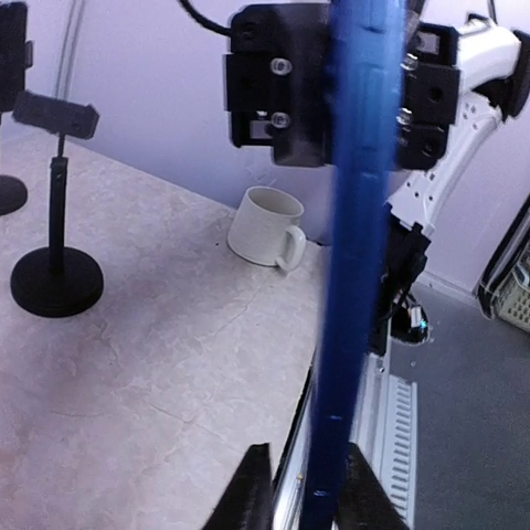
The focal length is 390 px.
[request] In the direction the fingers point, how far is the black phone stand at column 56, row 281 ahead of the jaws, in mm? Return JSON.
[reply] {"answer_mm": 267}
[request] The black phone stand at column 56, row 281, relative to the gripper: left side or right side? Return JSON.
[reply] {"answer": "left"}
